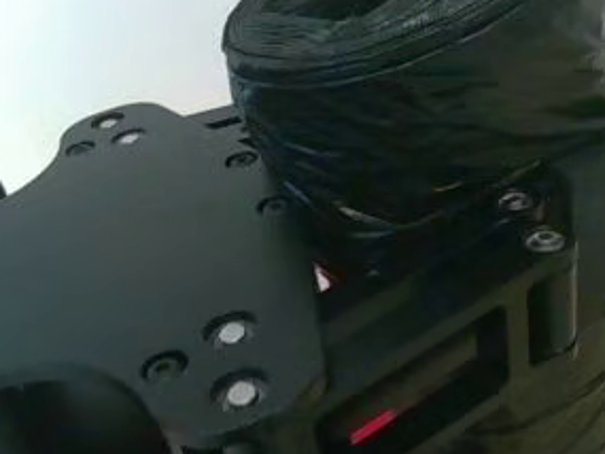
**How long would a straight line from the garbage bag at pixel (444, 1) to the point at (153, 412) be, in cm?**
6 cm

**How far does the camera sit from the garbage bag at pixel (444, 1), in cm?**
10 cm

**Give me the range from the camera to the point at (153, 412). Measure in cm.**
8 cm

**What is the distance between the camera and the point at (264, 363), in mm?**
87 mm

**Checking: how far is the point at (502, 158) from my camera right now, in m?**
0.11 m

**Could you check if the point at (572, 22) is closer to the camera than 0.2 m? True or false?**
True

